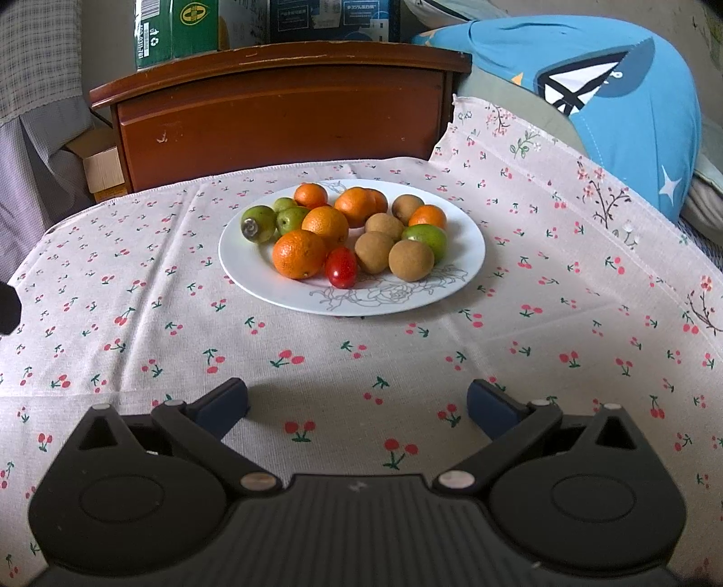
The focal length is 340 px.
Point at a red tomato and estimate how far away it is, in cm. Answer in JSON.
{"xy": [342, 259], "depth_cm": 20.6}
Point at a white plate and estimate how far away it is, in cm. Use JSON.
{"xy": [247, 263], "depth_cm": 22.1}
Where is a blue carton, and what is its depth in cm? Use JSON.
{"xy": [292, 19], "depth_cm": 44.9}
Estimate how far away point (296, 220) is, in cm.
23.6
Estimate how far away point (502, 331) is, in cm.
18.6
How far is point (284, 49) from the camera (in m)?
0.294
